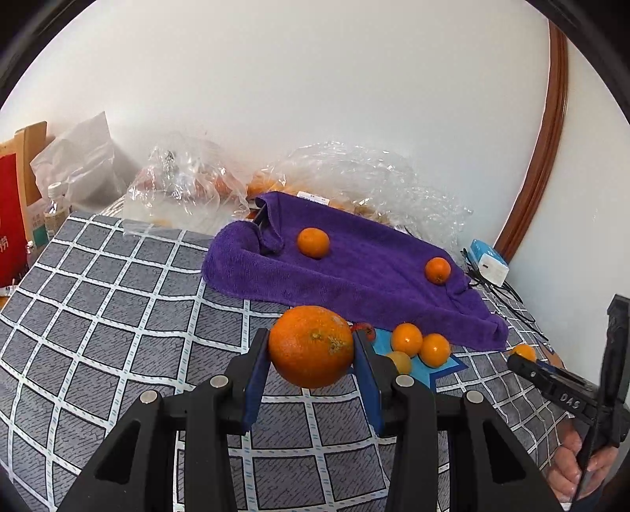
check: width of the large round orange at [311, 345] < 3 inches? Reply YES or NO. YES
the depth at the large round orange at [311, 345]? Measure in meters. about 0.097 meters
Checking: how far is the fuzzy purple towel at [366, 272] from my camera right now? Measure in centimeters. about 30.6 centimeters
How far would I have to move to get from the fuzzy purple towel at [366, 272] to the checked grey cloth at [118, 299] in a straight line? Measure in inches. about 11.0 inches
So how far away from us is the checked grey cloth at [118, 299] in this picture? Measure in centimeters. about 15.4 centimeters
